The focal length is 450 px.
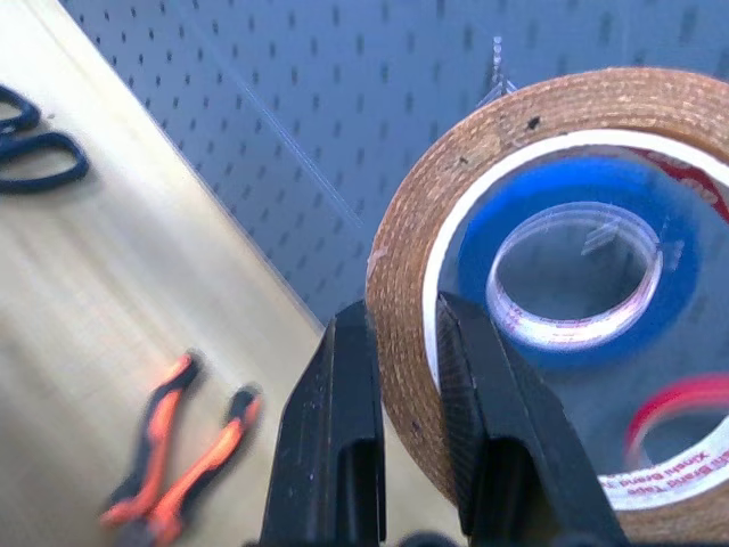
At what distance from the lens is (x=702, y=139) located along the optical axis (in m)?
0.086

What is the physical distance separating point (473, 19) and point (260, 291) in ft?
0.768

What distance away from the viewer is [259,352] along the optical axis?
1.059 feet

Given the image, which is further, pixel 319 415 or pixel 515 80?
pixel 515 80

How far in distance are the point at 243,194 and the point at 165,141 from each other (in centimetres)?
9.1

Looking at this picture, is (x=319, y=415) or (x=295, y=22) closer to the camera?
(x=319, y=415)

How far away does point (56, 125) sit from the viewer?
318 mm

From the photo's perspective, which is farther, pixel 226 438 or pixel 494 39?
pixel 226 438

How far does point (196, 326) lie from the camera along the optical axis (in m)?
0.305

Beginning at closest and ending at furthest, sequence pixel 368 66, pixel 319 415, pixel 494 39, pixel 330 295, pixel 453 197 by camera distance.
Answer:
pixel 319 415, pixel 453 197, pixel 494 39, pixel 368 66, pixel 330 295

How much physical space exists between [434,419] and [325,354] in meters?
0.027

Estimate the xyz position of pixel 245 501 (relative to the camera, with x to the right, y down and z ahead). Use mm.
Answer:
(-66, 133, 259)

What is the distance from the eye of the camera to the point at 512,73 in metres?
0.208

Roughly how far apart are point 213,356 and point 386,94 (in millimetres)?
199

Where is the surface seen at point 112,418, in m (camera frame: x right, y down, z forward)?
(-0.135, 0.080, 0.243)

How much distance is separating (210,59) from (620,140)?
0.297 meters

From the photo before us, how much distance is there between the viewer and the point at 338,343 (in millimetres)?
83

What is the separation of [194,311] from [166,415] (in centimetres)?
8.2

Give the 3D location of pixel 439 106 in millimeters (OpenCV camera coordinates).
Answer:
(41, -86, 231)

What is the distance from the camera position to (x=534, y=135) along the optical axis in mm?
91

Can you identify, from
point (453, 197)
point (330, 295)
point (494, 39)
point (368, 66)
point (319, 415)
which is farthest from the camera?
point (330, 295)

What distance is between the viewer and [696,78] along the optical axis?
0.283 feet

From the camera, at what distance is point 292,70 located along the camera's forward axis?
0.897ft
